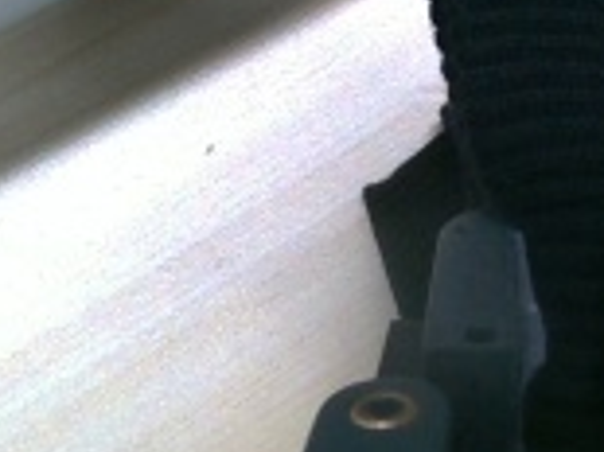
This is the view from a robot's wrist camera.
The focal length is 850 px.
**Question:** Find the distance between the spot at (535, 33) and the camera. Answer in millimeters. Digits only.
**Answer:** 107

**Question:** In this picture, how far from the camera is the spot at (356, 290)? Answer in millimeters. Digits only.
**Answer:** 184

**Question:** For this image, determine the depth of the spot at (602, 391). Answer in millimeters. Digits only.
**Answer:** 99

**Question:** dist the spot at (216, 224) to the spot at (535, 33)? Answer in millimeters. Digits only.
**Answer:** 94

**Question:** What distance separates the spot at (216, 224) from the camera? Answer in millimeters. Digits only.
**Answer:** 184

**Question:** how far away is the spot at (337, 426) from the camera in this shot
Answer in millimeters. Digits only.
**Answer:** 70

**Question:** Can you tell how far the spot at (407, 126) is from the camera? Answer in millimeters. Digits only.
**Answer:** 187

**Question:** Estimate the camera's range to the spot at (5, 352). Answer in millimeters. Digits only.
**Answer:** 181

